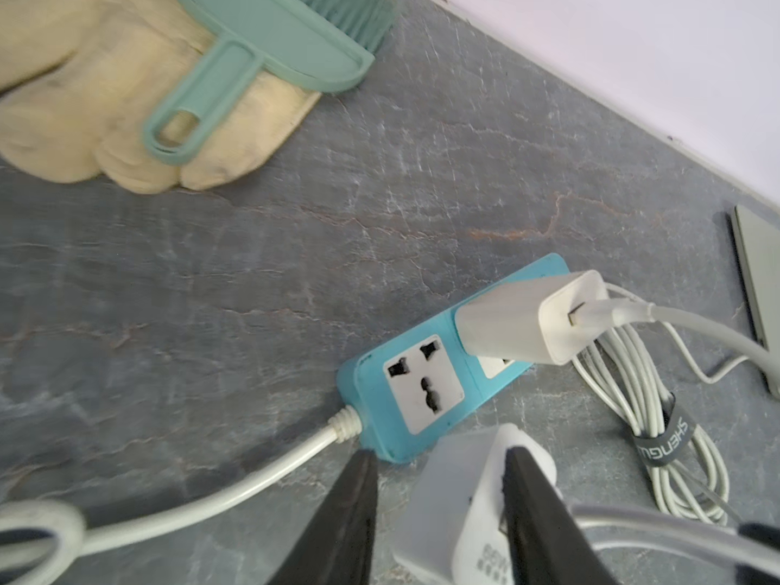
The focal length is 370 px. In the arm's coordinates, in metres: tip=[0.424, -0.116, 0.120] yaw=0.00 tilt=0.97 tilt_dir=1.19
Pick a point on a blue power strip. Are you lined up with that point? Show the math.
Blue power strip: at (371, 392)
Where the gripper would land if lowered vertically: (334, 450)
Offset right in the picture ≈ 0.006 m
Offset up in the picture ≈ 0.023 m
Picture right, in the arm's axes = (cos(yaw), sin(yaw)) = (cos(0.00), sin(0.00)) = (1.000, 0.000)
Picture up, in the arm's axes = (-sin(yaw), cos(yaw)) = (0.000, 1.000)
Move = offset right × picture right + offset up × picture up = 0.006 × (1.000, 0.000) + 0.023 × (0.000, 1.000) = (0.006, 0.023) m
Goal = tip + move = (0.424, -0.116) + (0.006, 0.023) = (0.430, -0.093) m
Length of the move = √(0.006² + 0.023²) = 0.024 m
Lined up (within 0.02 m)? 0.024 ≥ 0.02, so no
